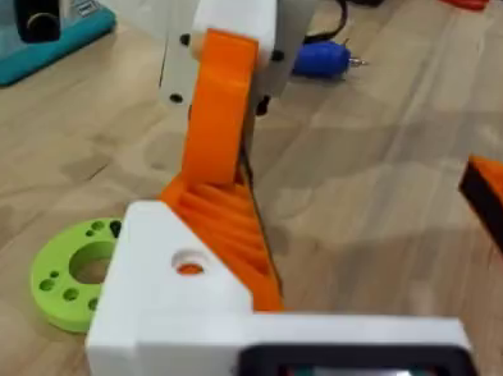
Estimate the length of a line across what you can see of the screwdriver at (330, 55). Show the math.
True size ≈ 4.3 cm
Edge pixels: (330, 41), (330, 77)
Apparent size = 77 - 41 = 36 px
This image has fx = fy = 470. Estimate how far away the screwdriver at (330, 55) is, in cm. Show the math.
Distance from the camera = focal length × true size / apparent size = 470 × 4.3 / 36 = 56.1 cm
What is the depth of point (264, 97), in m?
0.261
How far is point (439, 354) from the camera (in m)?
0.081
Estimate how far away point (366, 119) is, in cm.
52.5
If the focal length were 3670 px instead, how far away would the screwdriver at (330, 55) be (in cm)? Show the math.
Distance from the camera = focal length × true size / apparent size = 3670 × 4.3 / 36 = 438.4 cm
